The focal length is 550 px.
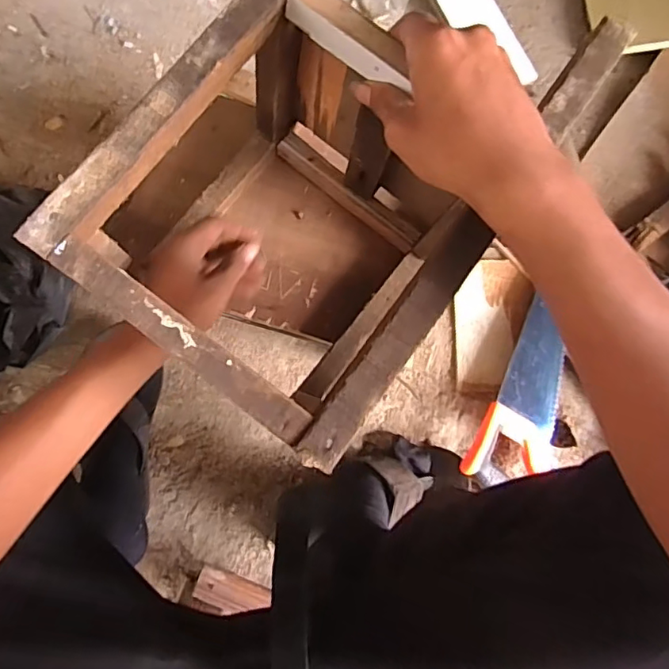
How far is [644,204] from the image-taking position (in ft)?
2.69

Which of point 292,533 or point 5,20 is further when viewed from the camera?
point 5,20

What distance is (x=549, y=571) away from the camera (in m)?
0.41

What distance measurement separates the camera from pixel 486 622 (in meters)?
0.43

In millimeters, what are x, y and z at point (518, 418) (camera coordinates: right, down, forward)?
(239, 104, 768)

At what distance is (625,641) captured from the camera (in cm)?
35.7

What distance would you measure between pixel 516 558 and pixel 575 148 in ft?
2.12

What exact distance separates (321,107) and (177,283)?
21.3 centimetres

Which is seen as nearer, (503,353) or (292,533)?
(292,533)

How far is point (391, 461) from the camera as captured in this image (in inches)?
29.52

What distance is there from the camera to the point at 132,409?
67.1 cm

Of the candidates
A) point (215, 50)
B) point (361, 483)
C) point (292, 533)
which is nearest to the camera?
point (215, 50)

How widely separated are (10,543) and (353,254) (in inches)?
14.81

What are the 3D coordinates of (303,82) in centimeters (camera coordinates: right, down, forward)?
(-2.8, -22.4, 46.4)

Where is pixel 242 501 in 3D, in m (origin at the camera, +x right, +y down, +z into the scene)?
(-0.129, 0.221, 0.775)

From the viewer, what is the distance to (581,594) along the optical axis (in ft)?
1.27

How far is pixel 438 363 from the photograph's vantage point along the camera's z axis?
790 mm

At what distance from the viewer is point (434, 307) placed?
1.024 feet

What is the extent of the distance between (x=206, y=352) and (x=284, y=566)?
0.18 m

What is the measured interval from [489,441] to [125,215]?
1.682 ft

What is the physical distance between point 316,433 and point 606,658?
0.23 metres

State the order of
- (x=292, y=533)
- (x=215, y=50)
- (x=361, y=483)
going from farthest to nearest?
(x=361, y=483) → (x=292, y=533) → (x=215, y=50)
